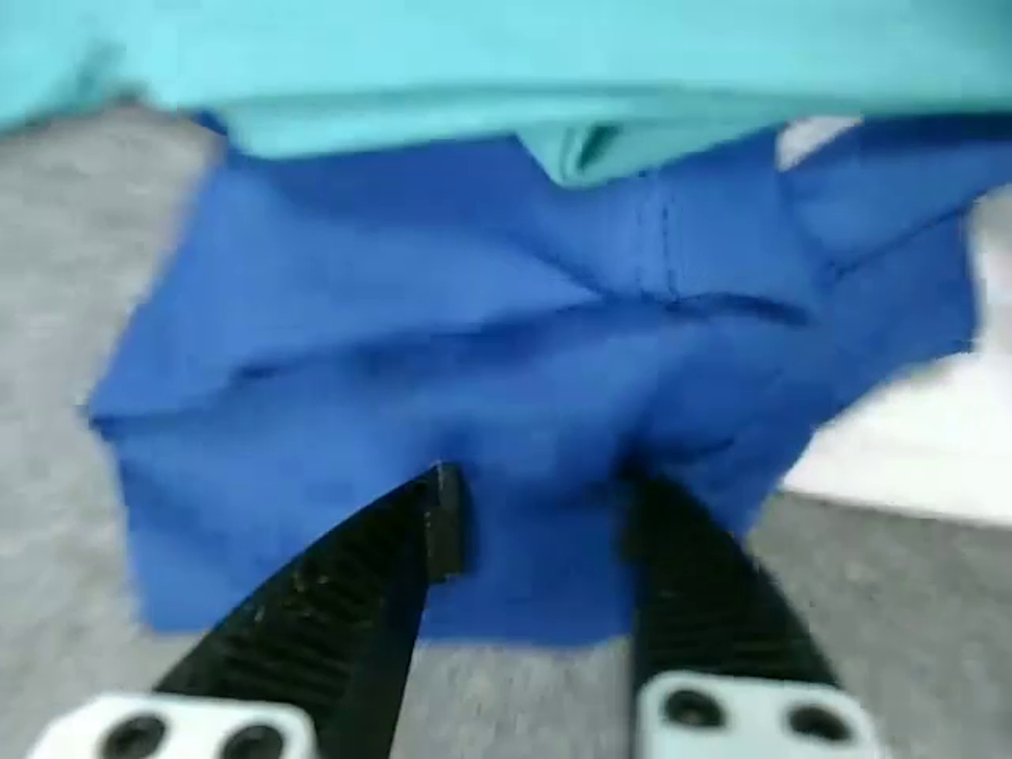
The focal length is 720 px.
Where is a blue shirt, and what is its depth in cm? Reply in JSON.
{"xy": [475, 364], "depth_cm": 12.5}
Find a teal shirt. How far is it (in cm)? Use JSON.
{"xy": [522, 65], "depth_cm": 10.4}
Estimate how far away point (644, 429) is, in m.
0.125
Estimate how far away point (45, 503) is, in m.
0.142
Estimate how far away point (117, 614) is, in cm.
14.6
